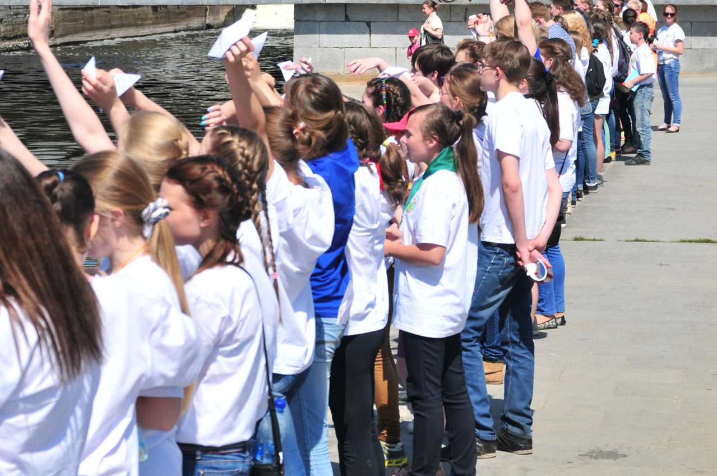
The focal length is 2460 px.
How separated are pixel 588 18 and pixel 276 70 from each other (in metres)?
36.5

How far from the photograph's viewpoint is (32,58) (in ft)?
235

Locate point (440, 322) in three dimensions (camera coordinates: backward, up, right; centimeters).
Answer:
(-995, -34, 33)

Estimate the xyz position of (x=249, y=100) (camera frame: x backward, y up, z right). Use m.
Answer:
(-8.27, 0.46, -0.37)

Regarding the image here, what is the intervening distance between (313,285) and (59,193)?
3.25 m

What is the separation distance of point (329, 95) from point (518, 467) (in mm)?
3426

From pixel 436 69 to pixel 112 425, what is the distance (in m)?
7.98

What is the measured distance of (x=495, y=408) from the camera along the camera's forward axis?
511 inches

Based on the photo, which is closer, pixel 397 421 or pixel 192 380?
pixel 192 380

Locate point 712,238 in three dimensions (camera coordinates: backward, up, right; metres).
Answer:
(-21.02, 0.00, 3.01)

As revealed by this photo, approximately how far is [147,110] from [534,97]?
7082mm

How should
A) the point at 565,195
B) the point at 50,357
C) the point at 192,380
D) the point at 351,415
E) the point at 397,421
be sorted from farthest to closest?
the point at 565,195
the point at 397,421
the point at 351,415
the point at 192,380
the point at 50,357

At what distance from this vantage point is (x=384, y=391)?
35.5 feet

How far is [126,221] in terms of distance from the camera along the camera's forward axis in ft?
19.7

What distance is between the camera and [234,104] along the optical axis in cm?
864

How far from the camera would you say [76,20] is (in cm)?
7899

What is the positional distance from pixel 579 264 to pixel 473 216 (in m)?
9.20

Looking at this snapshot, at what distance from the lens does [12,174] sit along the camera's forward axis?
4.96 meters

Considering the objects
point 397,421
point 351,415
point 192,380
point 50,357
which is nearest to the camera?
point 50,357

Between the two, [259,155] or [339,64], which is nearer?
[259,155]

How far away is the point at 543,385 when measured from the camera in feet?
45.3

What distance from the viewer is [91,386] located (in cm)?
528

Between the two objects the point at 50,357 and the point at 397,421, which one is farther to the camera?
the point at 397,421
